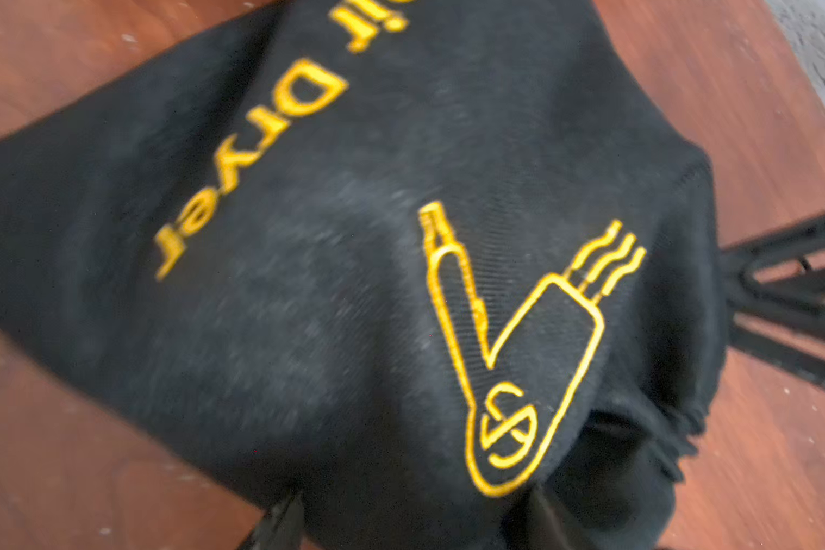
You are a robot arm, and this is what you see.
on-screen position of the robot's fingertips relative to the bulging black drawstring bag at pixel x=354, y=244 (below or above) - Below.
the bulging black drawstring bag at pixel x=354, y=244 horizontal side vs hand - Left.
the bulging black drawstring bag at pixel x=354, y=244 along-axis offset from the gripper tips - 1.0 in.
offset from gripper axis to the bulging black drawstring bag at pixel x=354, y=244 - Left by 0.6 in, then up by 2.2 in.
